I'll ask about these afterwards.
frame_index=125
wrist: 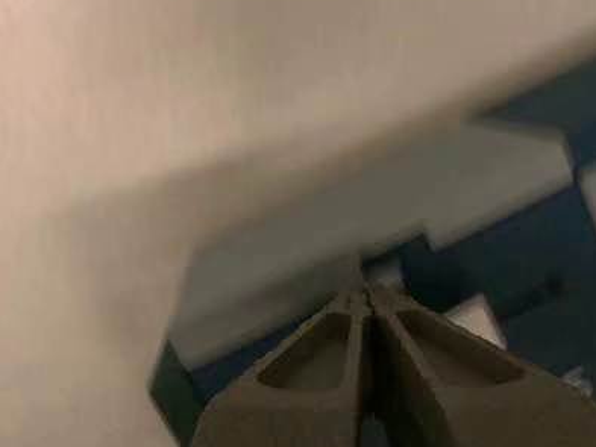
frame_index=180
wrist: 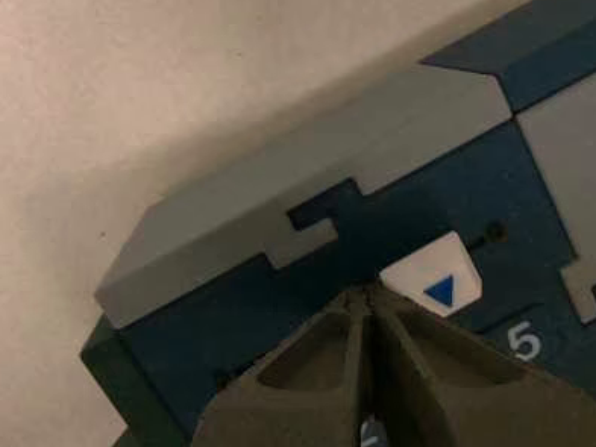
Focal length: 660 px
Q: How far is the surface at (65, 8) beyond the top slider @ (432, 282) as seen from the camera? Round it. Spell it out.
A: three inches
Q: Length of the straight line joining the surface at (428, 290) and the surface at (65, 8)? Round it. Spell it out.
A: six inches
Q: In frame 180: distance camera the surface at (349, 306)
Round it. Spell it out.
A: five inches
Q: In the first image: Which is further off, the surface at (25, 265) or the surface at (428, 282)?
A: the surface at (25, 265)
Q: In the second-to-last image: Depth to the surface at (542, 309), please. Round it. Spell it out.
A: six inches
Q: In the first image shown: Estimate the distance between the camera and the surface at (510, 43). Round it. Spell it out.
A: nine inches
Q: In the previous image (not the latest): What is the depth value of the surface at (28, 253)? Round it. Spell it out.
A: nine inches
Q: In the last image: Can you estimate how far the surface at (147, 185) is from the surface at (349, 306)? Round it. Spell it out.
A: five inches
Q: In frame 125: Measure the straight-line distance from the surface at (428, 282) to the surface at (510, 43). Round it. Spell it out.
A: five inches
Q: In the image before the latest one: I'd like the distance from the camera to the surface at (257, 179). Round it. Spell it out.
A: nine inches
